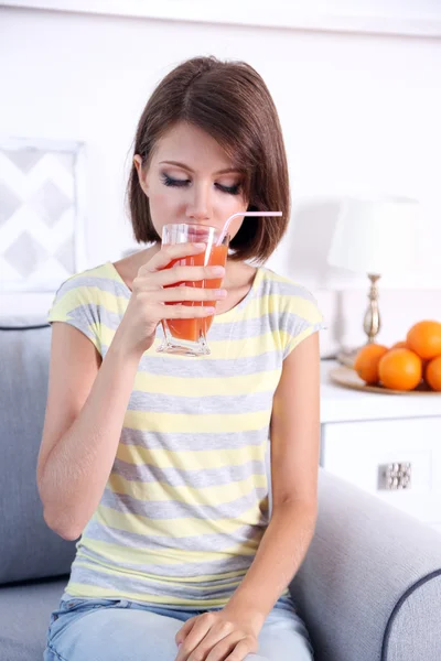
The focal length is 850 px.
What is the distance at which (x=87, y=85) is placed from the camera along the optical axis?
2197mm

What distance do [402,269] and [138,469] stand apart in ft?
4.11

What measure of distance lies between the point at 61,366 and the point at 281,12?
1465 mm

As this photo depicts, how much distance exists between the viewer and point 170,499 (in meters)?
1.26

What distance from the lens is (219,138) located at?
1197 mm

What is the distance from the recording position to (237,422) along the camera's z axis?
4.27ft

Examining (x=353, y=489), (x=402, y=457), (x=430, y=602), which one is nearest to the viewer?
(x=430, y=602)

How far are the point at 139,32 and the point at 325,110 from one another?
578mm

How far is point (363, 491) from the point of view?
61.1 inches

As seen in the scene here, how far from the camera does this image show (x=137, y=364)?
1.10m

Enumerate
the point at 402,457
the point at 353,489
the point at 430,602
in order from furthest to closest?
the point at 402,457 → the point at 353,489 → the point at 430,602

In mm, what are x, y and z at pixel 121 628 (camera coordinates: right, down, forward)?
(-133, 402, 1142)

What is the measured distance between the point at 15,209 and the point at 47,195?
9 cm

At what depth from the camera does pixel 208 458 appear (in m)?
1.29

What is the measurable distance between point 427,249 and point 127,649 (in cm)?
181

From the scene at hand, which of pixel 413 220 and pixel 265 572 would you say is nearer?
pixel 265 572

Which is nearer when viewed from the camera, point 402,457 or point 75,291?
point 75,291

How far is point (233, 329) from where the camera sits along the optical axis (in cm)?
134

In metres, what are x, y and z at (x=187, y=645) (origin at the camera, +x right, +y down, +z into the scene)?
(-0.04, 0.39, 1.06)

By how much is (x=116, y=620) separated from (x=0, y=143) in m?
1.34

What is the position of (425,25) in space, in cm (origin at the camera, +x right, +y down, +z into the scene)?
(59, -88, 245)

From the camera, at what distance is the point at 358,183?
2.50 metres
